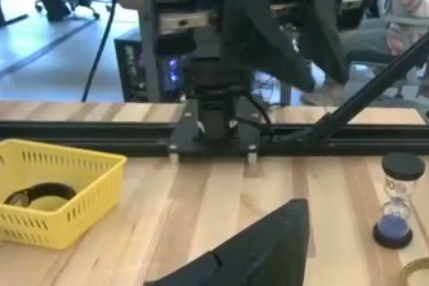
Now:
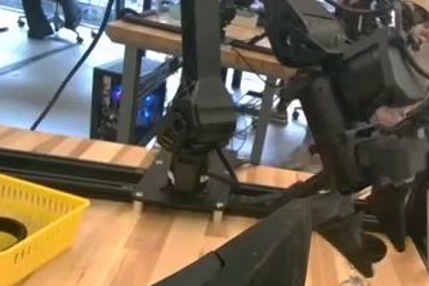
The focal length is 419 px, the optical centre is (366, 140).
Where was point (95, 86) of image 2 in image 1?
[120, 58]
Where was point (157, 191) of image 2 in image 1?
[190, 141]
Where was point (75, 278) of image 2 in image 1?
[128, 231]
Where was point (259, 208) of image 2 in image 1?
[291, 145]
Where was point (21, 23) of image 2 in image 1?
[38, 8]
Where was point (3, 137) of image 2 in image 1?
[39, 111]
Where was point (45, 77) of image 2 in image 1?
[74, 58]
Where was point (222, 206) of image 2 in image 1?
[255, 148]
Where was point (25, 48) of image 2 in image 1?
[47, 32]
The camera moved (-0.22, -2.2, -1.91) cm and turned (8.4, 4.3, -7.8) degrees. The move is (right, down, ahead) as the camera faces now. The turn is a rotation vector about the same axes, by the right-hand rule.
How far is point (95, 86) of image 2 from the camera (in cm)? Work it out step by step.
In image 1: (120, 58)
Lens distortion: small
Corrected for the turn = (120, 58) rotated by (-8.4, -4.3, 7.8) degrees = (92, 83)
Parallax in x = 92 − 95 = -3 px, too small to triangulate
Depth ≈ 237.2 cm
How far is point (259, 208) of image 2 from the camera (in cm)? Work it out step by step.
In image 1: (291, 145)
Lens distortion: small
Corrected for the turn = (291, 145) rotated by (-8.4, -4.3, 7.8) degrees = (253, 195)
Parallax in y = 195 − 208 = -13 px
Pixels from centre = 195 − 140 = 55 px
Depth = (focal length × move down − pixels from centre × move ahead) ÷ parallax = (419 × (-2.2) − 55 × (-1.91)) ÷ (-13) = (-921.8 − (-105.05)) ÷ (-13) = -816.75 ÷ (-13) = 62.8 cm
